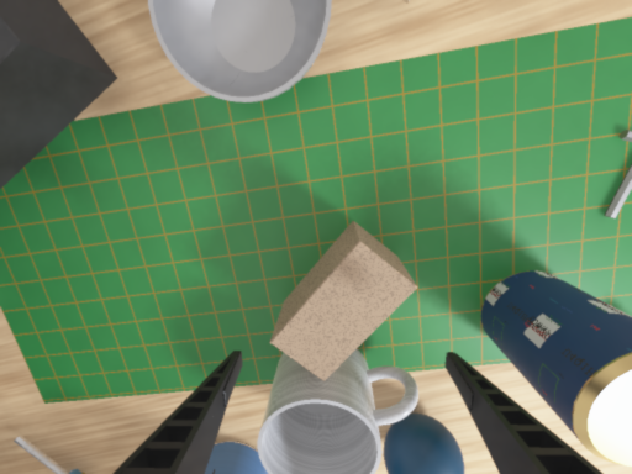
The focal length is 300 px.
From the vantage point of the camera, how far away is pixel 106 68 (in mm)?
219

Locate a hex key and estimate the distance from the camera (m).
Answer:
(623, 185), 0.220 m

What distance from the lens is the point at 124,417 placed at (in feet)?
1.02

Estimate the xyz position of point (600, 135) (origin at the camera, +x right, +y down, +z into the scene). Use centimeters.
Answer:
(20.9, -7.5, 21.6)

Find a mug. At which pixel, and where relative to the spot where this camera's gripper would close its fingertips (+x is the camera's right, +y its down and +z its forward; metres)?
[325,425], offset (-0.006, 0.111, 0.118)

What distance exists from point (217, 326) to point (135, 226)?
11.5 cm

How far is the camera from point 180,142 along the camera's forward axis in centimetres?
23.6

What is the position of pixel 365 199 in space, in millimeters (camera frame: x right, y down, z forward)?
(40, -30, 238)

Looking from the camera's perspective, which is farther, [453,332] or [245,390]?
[245,390]

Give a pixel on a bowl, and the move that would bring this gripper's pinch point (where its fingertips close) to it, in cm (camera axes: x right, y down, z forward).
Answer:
[241,43], offset (-6.8, -20.4, 5.2)

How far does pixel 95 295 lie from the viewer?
0.905 feet

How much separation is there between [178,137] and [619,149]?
334 mm

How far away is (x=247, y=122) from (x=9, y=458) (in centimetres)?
46.5

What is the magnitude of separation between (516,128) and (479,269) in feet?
0.37

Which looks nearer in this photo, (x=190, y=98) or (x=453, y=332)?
(x=190, y=98)

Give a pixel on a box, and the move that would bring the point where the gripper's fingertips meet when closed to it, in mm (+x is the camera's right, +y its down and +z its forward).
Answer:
(341,301), offset (2, -23, 34)

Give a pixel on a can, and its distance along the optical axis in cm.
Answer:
(568, 356), 16.5 cm

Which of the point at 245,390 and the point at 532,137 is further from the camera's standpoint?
the point at 245,390

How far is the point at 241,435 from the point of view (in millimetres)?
308

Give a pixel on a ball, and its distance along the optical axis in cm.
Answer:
[421,447], 23.8 cm

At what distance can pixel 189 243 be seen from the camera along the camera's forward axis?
25.7cm

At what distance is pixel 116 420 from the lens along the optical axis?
0.31m

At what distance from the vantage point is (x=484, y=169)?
22.7cm
